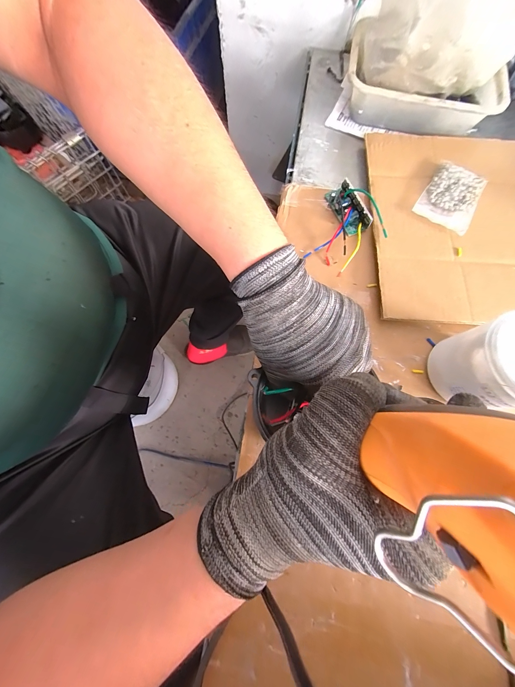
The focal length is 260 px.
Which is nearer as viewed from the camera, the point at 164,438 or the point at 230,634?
the point at 230,634

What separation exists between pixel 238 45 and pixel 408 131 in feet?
1.333

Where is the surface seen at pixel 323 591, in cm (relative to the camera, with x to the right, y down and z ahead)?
(6.9, 26.2, 27.1)

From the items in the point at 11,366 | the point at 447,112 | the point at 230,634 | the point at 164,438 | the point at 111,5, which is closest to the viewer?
the point at 111,5

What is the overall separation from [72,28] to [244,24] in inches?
22.00

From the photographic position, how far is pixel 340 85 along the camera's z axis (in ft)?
1.606

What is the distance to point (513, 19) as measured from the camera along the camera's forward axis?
0.333 m

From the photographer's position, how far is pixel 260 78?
23.10 inches

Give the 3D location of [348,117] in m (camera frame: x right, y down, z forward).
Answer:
(0.167, -0.413, 0.469)

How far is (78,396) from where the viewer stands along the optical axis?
0.879ft

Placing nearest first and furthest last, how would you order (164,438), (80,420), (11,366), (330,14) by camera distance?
1. (11,366)
2. (80,420)
3. (330,14)
4. (164,438)

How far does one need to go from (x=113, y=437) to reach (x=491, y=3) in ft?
2.434

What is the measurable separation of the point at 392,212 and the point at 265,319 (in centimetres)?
31.4

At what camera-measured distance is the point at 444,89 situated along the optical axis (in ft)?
1.321

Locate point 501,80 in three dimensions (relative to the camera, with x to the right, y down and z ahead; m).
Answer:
(0.378, -0.407, 0.398)

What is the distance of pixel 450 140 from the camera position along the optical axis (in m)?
0.425

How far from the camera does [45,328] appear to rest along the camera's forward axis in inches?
9.35

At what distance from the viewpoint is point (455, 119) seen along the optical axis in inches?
16.28

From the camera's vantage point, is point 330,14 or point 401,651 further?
point 330,14

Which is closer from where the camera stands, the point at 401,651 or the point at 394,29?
the point at 401,651

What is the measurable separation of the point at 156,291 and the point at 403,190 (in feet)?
1.368

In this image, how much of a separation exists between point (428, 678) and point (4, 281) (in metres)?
0.541

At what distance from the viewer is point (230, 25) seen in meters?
0.512
